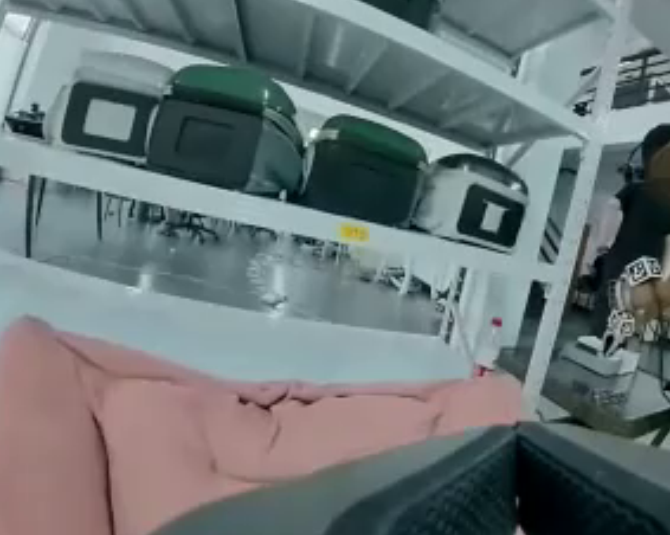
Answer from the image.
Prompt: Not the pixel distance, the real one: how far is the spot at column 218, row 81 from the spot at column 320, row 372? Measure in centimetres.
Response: 71.3 cm.

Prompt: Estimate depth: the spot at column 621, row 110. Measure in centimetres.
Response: 278.9 cm.

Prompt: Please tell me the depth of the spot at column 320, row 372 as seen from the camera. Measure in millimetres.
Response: 968 mm.

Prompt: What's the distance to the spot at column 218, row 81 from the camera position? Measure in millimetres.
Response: 744 mm.

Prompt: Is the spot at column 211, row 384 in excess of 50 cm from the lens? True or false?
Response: False.

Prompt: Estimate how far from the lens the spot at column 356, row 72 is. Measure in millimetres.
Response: 985 mm.

